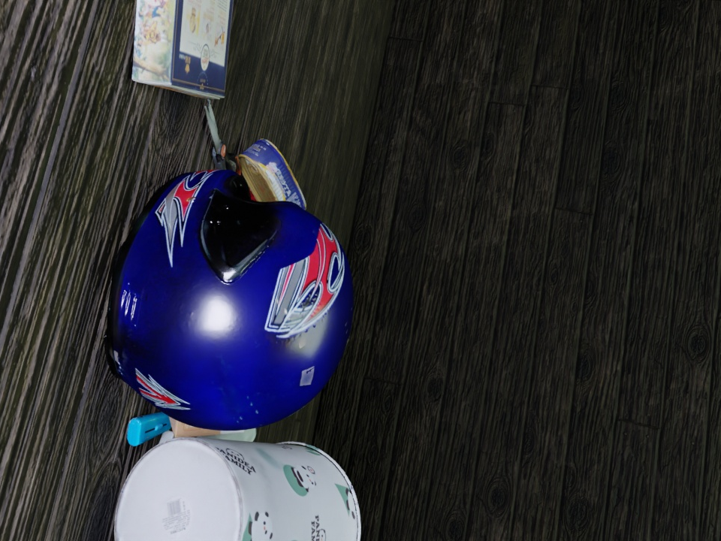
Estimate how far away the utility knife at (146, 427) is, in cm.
89.4
